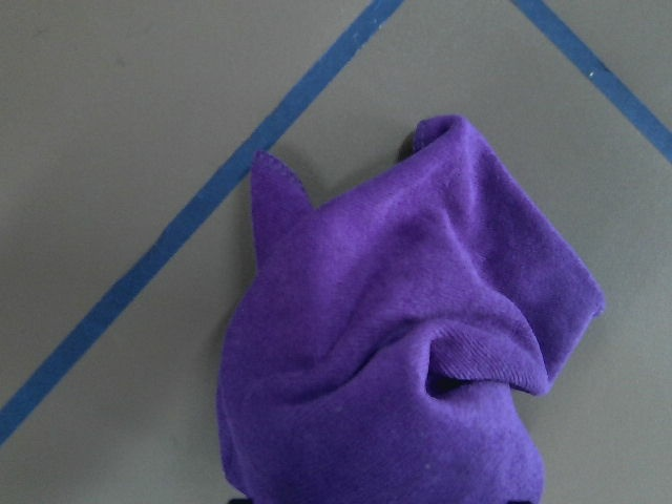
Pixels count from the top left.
Give me the direct distance from the point at (568, 221) to the point at (320, 216). Measure in centimeters. A rough figure will do. Write numbers in words.
twelve centimetres
In terms of distance from the camera, does the towel @ (398, 345) exceed the point at (620, 185)? Reply YES or NO.
NO
how far away is the point at (337, 107) from the camera in this shot
Measure in centimeters. A rough figure will do. Write numbers in words.
twenty centimetres
depth of the point at (568, 221)
Measure in centimeters. A rough figure will do. Write numbers in words.
twenty-two centimetres
How far is the towel @ (398, 345) away from the point at (13, 372)? Measure in centimeters. A rough figure will do. Write numbers in words.
sixteen centimetres
